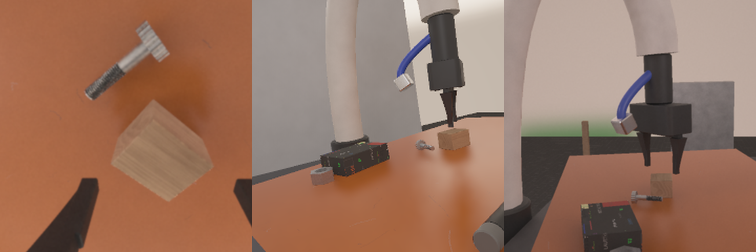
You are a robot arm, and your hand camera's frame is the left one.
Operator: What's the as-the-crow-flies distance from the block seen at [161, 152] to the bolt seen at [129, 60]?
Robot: Approx. 4.8 cm
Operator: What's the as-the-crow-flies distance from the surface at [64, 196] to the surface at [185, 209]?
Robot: Approx. 9.6 cm
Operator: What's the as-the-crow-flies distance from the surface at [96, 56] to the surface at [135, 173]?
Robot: Approx. 6.7 cm
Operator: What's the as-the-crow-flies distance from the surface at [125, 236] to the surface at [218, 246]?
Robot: Approx. 8.4 cm
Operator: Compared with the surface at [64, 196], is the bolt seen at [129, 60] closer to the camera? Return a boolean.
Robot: True
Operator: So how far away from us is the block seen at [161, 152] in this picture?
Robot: Approx. 10.1 cm
